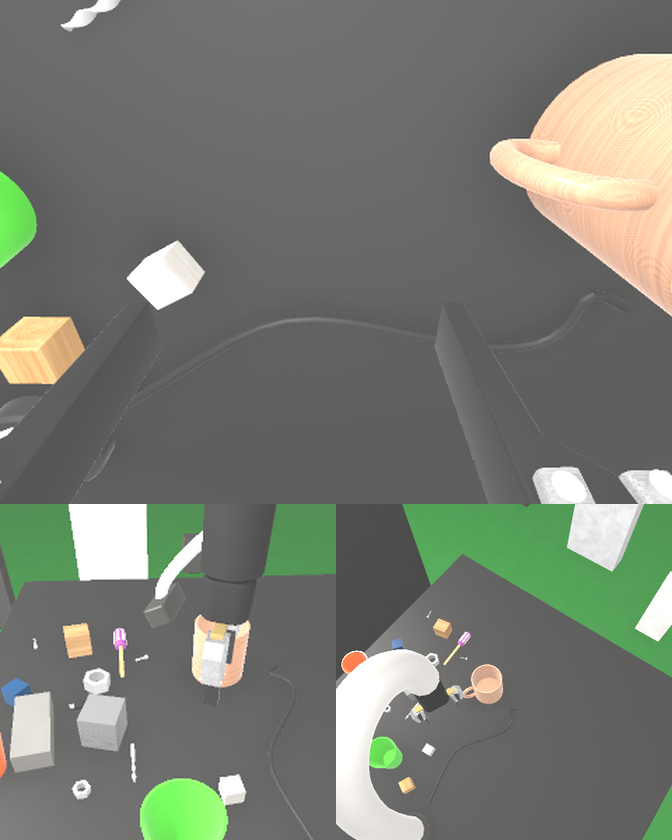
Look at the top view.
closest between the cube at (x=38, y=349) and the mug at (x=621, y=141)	The mug
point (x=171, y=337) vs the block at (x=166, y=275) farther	Point (x=171, y=337)
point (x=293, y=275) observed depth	219 mm
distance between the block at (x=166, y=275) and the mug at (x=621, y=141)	208 mm
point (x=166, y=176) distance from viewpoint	189 mm
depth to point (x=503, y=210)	197 mm
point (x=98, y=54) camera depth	162 mm
